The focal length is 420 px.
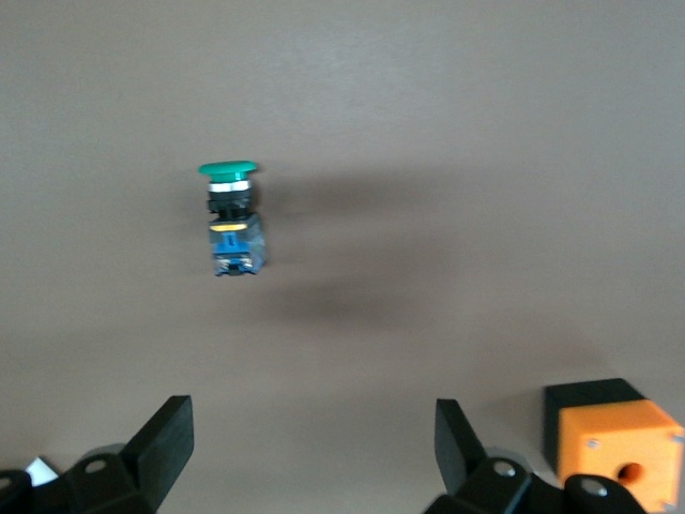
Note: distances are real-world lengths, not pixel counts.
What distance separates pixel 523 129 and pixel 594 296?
0.15 m

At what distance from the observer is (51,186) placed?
1.006ft

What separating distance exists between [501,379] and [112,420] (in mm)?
345

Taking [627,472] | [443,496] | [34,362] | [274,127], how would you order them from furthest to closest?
[34,362] > [627,472] > [274,127] > [443,496]

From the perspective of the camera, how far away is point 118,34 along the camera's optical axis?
27.8 cm

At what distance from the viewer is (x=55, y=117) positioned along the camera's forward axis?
0.29 meters

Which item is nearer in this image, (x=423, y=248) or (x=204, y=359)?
(x=423, y=248)

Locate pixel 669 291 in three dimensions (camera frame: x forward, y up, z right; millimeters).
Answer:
(336, -27, 265)

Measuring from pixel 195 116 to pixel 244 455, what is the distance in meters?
0.30

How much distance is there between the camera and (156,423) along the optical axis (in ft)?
0.42

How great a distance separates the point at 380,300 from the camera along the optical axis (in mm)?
335

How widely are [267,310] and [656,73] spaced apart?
0.33m

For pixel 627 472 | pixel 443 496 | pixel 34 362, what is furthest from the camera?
pixel 34 362

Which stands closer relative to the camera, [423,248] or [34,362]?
[423,248]

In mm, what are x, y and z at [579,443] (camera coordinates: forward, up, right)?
(305, -138, 174)

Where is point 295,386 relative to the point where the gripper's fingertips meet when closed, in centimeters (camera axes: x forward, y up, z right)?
(19.4, -5.0, -3.2)

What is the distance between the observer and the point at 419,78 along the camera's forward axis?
288 mm

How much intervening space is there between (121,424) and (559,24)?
1.547ft

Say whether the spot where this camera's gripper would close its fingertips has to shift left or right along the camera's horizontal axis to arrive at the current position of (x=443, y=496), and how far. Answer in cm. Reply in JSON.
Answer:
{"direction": "right", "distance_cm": 3.2}

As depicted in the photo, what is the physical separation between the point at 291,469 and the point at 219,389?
4.13 inches

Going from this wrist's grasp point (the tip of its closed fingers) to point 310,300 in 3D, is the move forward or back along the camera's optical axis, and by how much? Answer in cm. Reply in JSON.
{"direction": "forward", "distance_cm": 17.1}

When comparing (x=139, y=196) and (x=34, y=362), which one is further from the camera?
(x=34, y=362)

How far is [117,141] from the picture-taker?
0.30 m

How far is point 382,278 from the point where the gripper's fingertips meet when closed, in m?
0.18

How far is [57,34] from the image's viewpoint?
0.28m

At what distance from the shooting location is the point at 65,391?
0.36m

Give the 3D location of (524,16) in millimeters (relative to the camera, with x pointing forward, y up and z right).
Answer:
(277, 164, 122)
